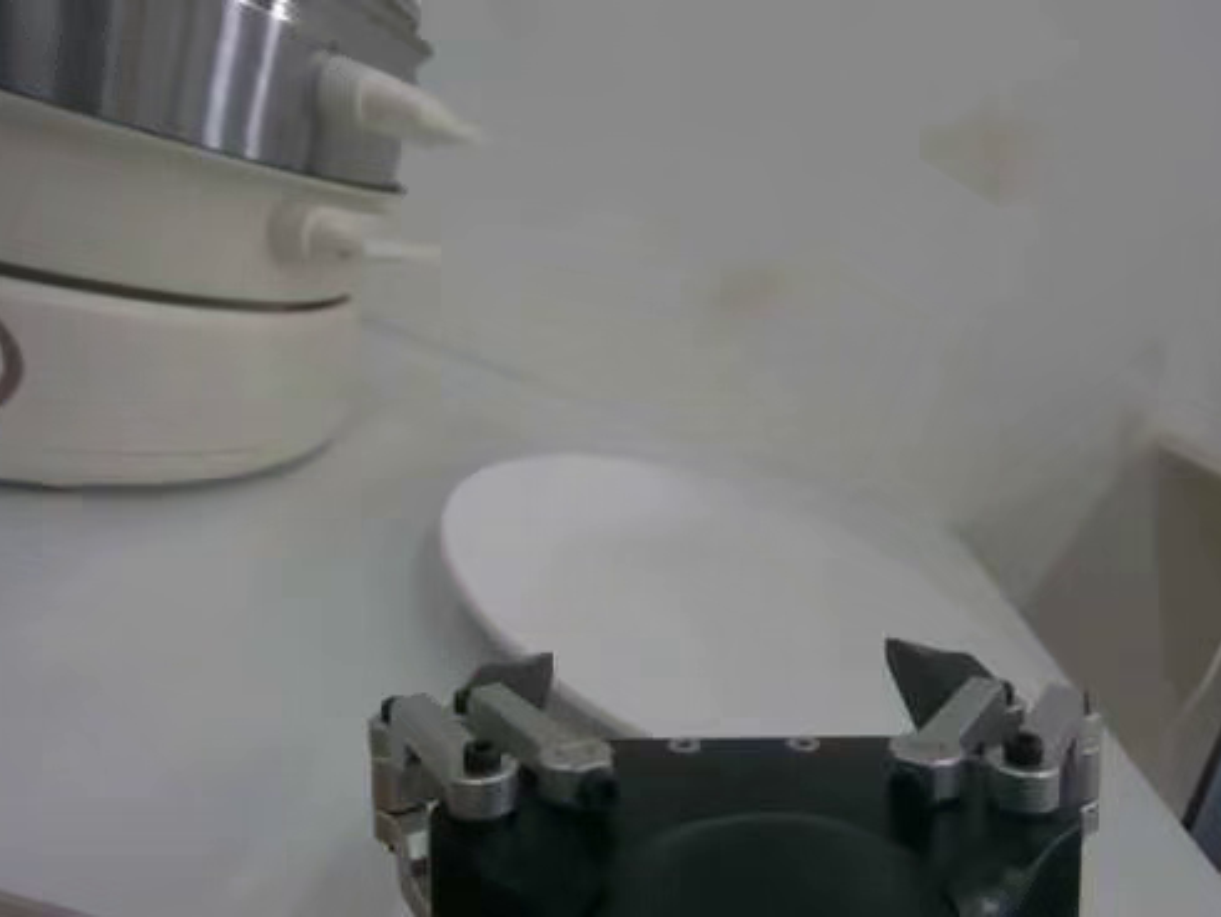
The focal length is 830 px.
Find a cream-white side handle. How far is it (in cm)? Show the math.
Position in the image: (377, 103)
Endpoints: (321, 80), (473, 141)
Size in the image = √((473 − 321)² + (141 − 80)²) = 164 px
Physical size ≈ 7.1 cm
Distance from the camera = focal length × physical size ÷ size in the image = 830 × 7.1 ÷ 164 = 35.9 cm
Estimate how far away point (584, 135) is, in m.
0.69
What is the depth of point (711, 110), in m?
0.68
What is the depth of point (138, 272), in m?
0.31
